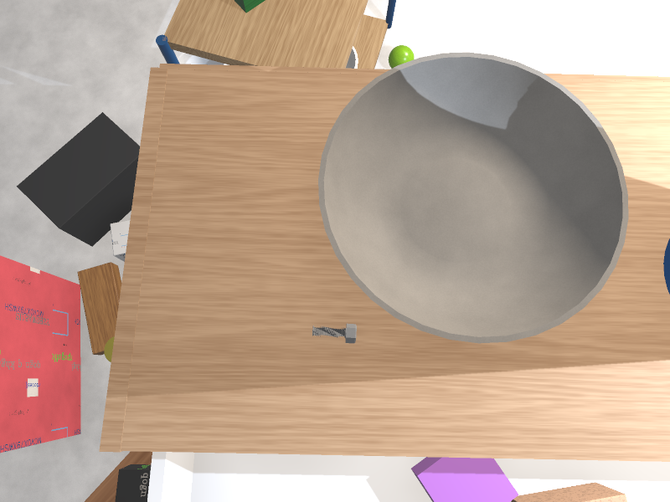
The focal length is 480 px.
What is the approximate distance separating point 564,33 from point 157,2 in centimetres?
67.7

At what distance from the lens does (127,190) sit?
666mm

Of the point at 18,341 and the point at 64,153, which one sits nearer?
the point at 18,341

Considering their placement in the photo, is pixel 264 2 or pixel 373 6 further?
pixel 373 6

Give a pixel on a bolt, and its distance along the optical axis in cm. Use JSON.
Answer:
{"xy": [338, 332], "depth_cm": 26.6}

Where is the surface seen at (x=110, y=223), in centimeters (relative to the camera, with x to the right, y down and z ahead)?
(-30.9, -3.8, 66.3)

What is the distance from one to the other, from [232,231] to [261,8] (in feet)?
0.930

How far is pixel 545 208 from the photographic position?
28.4 centimetres

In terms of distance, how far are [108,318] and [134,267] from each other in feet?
1.365

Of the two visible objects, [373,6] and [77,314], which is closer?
[77,314]

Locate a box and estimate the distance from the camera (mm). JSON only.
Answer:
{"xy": [87, 181], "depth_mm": 623}

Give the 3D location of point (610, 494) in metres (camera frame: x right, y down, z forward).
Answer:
(0.178, 0.157, 0.310)

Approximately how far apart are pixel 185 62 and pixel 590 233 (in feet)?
1.961

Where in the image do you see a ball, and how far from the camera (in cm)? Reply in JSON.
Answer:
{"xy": [400, 55], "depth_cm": 73.6}

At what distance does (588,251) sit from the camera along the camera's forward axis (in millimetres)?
260

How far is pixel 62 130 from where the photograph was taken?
2.426ft

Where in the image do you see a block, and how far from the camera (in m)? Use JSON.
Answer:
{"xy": [100, 303], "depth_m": 0.648}

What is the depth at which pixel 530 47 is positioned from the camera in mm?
788

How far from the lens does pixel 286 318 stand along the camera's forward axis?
0.900 ft

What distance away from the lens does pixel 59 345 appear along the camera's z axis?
60.6cm

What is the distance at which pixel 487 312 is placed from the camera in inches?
10.19
